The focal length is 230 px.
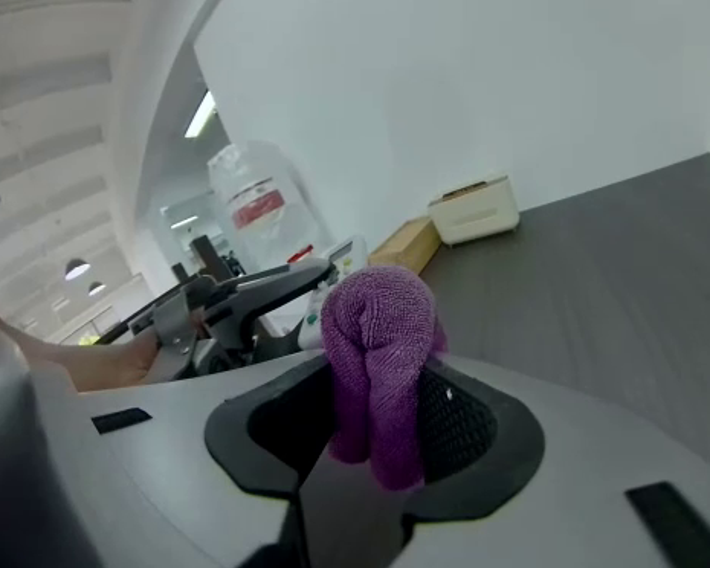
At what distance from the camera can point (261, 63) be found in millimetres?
593

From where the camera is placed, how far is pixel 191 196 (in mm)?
3362

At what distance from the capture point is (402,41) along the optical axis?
39.1 cm

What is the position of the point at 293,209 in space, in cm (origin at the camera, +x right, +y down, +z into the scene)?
(-20.6, -24.0, 72.4)

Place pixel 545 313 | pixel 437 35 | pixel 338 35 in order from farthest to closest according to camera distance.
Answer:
pixel 338 35 → pixel 437 35 → pixel 545 313

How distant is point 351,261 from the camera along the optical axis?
0.621 ft

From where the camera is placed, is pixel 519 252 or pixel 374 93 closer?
pixel 519 252

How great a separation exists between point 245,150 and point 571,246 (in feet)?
2.932

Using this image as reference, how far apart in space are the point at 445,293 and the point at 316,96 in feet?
2.351

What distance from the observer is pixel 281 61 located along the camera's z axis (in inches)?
22.11

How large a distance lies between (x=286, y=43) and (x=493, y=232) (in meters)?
0.914

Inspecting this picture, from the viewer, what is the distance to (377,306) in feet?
0.304

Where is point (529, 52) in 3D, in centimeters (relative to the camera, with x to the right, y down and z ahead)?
(41.1, -52.4, 27.6)

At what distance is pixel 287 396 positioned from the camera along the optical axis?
77mm

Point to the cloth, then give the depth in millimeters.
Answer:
[379, 364], 95 millimeters

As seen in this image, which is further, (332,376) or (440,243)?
(440,243)

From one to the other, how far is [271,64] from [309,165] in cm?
42.4

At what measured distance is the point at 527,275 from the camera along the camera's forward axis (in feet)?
1.101
